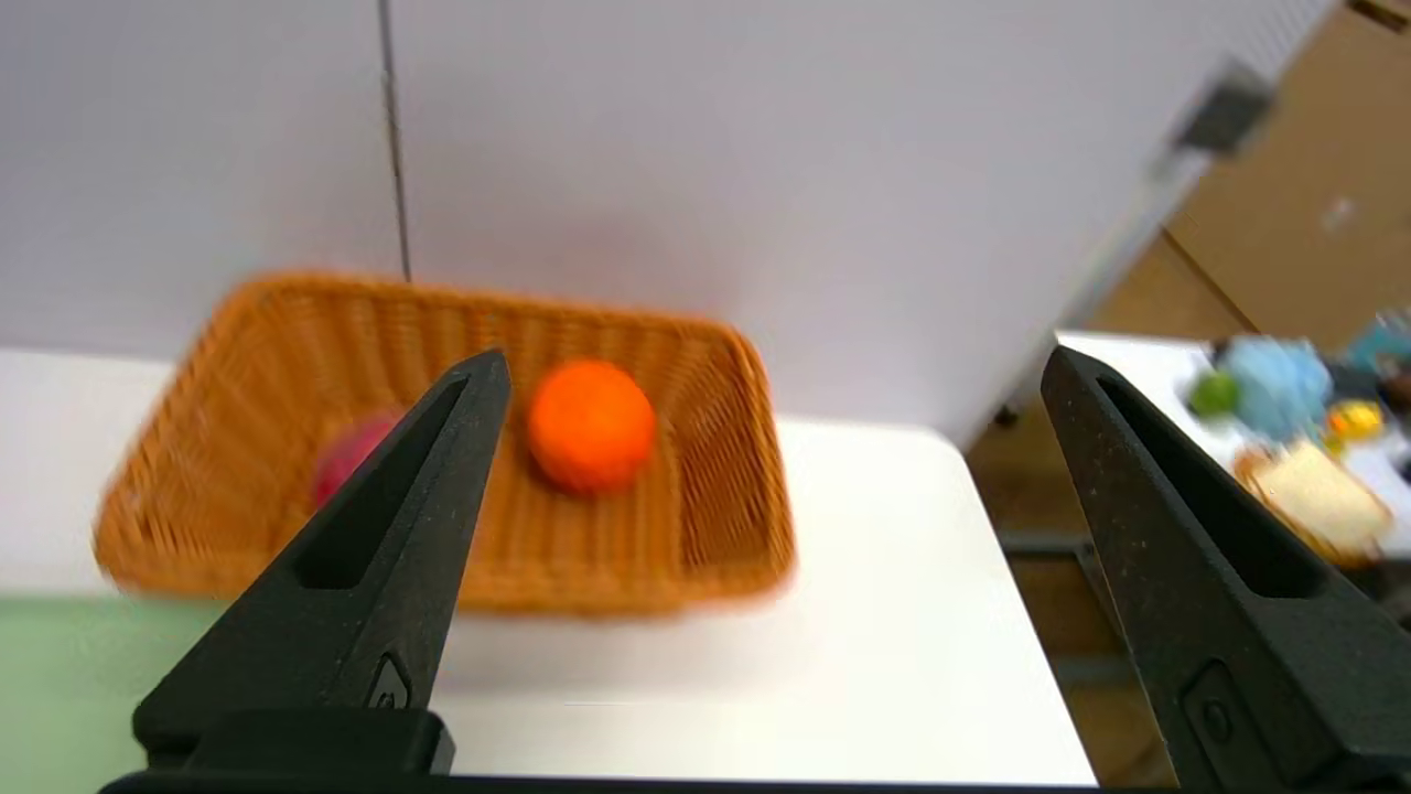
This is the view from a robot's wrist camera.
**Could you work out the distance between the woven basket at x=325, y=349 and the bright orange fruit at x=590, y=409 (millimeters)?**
Looks like 168 mm.

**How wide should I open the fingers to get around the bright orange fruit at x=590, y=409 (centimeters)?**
Maybe 7.0 cm.

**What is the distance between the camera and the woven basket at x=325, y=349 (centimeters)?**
I'd say 41.8 cm.

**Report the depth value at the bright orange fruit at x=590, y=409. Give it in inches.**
It's roughly 15.2 in from the lens.

